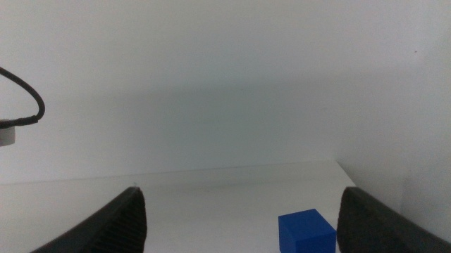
Right now, the blue cube is 25.2 cm from the gripper tips.
